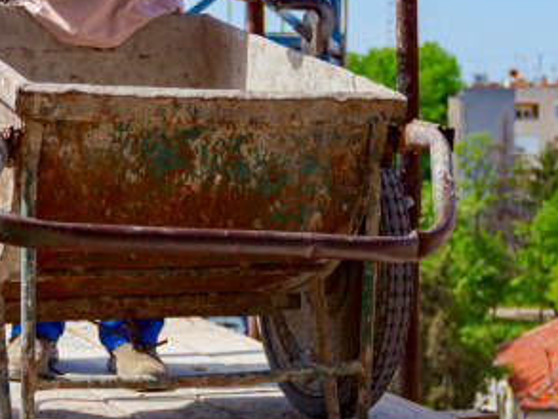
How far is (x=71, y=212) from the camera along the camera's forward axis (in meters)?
2.71

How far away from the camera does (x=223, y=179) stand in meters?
2.75

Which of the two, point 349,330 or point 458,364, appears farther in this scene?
point 458,364

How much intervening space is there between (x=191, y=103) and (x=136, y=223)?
322 mm

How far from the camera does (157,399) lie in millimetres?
3829

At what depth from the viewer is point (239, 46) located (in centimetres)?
367

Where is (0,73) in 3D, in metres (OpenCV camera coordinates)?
(-0.57, -0.28, 2.62)

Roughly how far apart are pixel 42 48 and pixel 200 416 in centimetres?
117

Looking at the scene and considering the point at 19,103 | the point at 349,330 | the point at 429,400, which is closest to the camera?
the point at 19,103

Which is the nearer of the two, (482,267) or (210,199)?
(210,199)

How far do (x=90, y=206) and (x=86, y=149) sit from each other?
5.8 inches

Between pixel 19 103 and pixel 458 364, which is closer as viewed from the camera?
pixel 19 103

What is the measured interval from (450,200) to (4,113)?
963mm

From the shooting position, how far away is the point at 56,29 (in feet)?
12.1

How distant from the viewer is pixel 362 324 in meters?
3.00

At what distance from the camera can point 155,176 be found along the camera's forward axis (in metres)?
2.72

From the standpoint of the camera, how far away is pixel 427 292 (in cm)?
4435

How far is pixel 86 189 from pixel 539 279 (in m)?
54.1

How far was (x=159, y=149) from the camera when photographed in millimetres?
2685

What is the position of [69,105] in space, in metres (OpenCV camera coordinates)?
(-0.42, -0.21, 2.53)

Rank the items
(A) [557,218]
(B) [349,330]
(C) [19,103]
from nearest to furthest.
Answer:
(C) [19,103] < (B) [349,330] < (A) [557,218]

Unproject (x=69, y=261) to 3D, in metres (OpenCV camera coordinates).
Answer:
(-0.47, 0.12, 2.85)

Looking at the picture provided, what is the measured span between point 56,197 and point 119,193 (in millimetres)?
134
